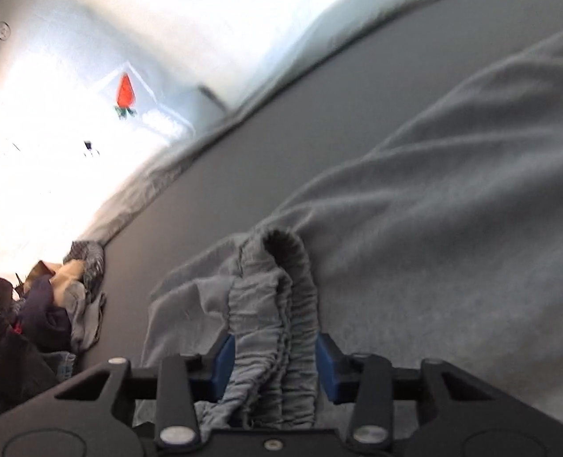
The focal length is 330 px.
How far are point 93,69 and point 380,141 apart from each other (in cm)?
39.7

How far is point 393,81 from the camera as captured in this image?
1.020ft

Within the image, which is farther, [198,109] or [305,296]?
[198,109]

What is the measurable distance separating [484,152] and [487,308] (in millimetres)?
115

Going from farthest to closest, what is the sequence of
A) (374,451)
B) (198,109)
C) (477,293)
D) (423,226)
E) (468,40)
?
(198,109)
(468,40)
(423,226)
(477,293)
(374,451)

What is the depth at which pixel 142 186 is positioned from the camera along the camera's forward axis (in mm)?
614

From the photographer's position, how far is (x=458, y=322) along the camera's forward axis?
164 mm

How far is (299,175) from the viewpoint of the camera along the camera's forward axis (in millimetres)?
338

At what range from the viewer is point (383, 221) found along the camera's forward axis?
0.229m

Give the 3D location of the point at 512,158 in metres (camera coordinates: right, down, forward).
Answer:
(0.160, -0.052, 0.184)

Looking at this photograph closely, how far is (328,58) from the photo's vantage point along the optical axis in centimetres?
42.0

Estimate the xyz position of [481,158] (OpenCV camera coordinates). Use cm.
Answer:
(14.2, -5.3, 20.0)

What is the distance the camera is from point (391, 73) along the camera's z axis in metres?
0.319

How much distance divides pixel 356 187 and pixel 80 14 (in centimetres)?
40.5

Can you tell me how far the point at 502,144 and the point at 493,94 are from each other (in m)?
0.057

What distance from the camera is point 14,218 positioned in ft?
1.957

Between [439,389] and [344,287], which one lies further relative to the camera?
[344,287]

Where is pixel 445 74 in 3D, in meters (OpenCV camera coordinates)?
(0.158, -0.153, 0.266)

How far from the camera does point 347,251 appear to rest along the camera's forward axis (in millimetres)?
234

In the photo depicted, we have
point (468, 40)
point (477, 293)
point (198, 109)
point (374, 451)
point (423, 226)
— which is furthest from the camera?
point (198, 109)

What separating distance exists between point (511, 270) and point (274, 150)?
302 mm

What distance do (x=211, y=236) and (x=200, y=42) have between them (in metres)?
0.260

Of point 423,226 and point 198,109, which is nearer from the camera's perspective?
point 423,226
